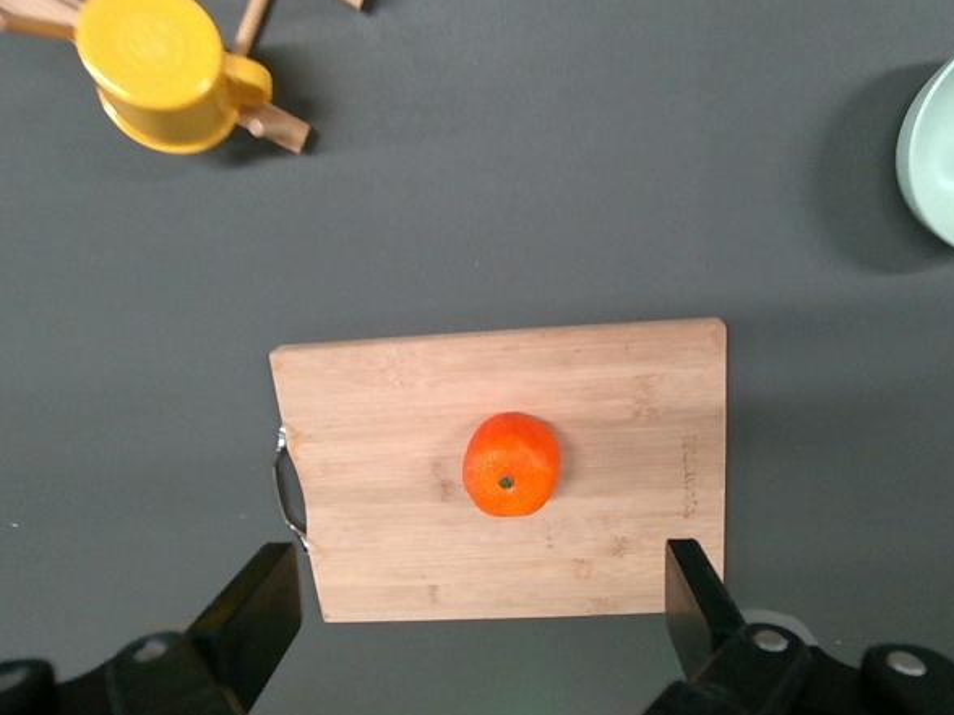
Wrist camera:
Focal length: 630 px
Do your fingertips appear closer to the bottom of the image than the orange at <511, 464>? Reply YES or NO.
YES
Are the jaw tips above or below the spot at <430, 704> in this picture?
above
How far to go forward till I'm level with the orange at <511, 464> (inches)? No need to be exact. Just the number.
10
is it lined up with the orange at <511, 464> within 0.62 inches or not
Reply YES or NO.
NO
